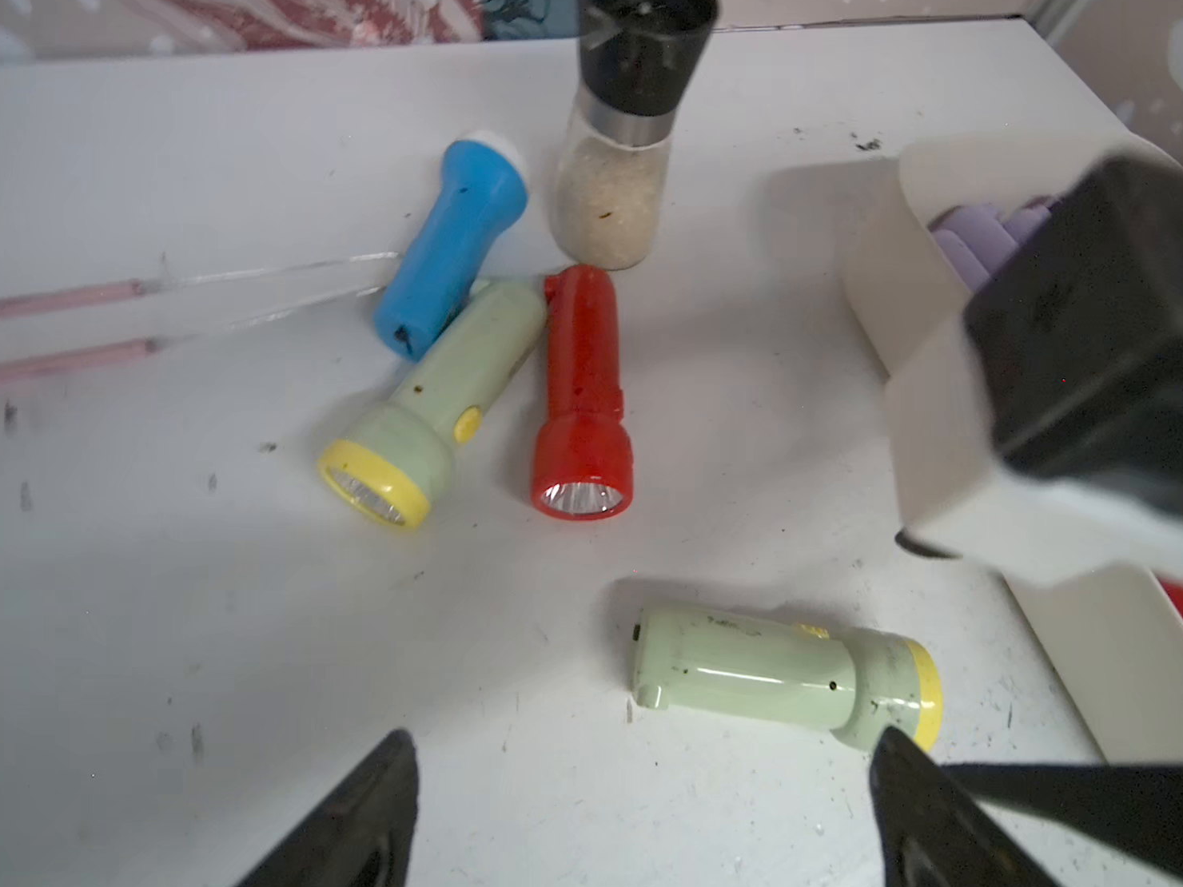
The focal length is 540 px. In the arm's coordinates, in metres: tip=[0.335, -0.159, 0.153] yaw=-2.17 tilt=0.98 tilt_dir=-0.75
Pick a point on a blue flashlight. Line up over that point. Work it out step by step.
Blue flashlight: at (456, 243)
Going straight down, the gripper lands at: (564, 752)
Error right in the picture ≈ -0.070 m
Error up in the picture ≈ 0.205 m
Picture right, in the arm's axes = (cos(yaw), sin(yaw)) = (cos(-2.17), sin(-2.17)) = (-0.564, -0.826)
Picture up, in the arm's axes = (-sin(yaw), cos(yaw)) = (0.826, -0.564)
Move = error right × picture right + error up × picture up = -0.070 × (-0.564, -0.826) + 0.205 × (0.826, -0.564) = (0.209, -0.058) m
New position = tip + move = (0.335, -0.159) + (0.209, -0.058) = (0.544, -0.217) m
Length of the move = √(0.209² + (-0.058)²) = 0.217 m
Lined up to begin with (within 0.02 m)? 0.217 ≥ 0.02, so no
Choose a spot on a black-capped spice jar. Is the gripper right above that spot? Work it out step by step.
Black-capped spice jar: at (619, 167)
Going straight down, the gripper lands at: (564, 752)
Error right in the picture ≈ 0.004 m
Error up in the picture ≈ 0.240 m
Picture right, in the arm's axes = (cos(yaw), sin(yaw)) = (cos(-2.17), sin(-2.17)) = (-0.564, -0.826)
Picture up, in the arm's axes = (-sin(yaw), cos(yaw)) = (0.826, -0.564)
Move = error right × picture right + error up × picture up = 0.004 × (-0.564, -0.826) + 0.240 × (0.826, -0.564) = (0.196, -0.139) m
New position = tip + move = (0.335, -0.159) + (0.196, -0.139) = (0.531, -0.298) m
Length of the move = √(0.196² + (-0.139)²) = 0.240 m
Lined up (within 0.02 m)? 0.240 ≥ 0.02, so no
